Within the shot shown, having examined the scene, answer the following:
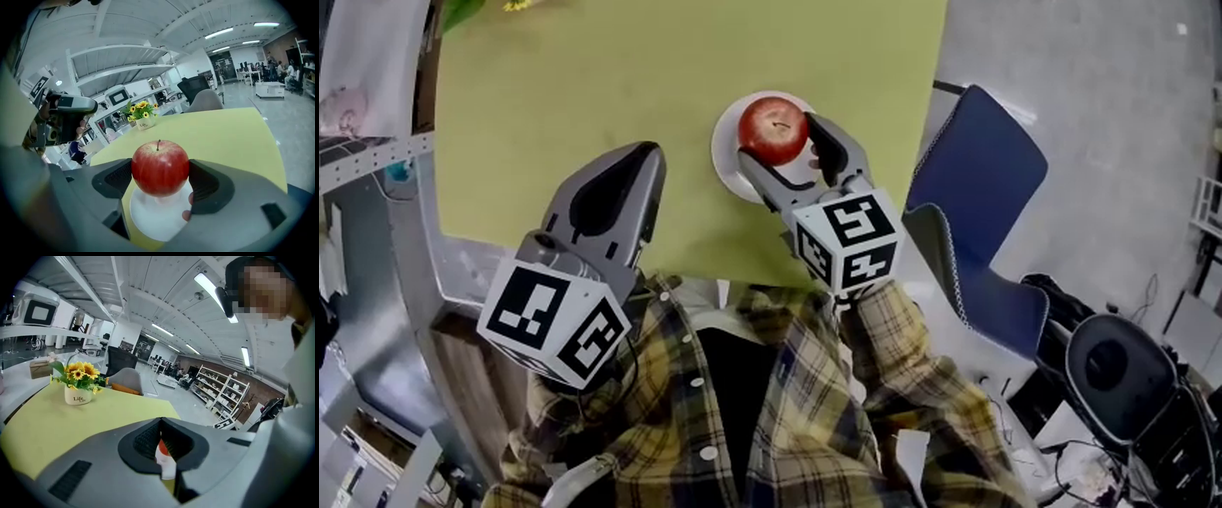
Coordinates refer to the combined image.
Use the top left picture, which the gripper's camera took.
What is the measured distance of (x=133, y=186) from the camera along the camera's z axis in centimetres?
15.1

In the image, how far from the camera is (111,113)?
811 millimetres

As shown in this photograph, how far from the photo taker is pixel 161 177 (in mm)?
61

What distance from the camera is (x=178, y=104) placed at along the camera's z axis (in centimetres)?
155.9

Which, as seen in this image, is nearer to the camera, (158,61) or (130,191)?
(130,191)

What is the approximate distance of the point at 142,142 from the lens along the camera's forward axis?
0.348 metres

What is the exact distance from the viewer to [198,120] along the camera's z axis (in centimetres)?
31.0

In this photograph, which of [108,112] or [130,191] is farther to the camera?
[108,112]

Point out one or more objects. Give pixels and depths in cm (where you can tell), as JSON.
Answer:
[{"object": "small white plate", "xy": [150, 221]}, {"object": "red apple", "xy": [160, 167], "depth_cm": 6.3}]

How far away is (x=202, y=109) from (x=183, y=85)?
471 mm

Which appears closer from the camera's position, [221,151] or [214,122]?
[221,151]

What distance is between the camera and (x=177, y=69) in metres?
1.574

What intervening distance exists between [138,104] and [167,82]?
195.4 cm

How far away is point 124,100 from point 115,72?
0.375 meters

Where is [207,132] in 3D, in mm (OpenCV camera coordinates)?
(159, 28, 221)

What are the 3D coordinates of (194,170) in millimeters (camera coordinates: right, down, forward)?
(37, 49, 67)

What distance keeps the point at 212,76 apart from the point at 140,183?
551.2cm

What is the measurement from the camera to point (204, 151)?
0.167m
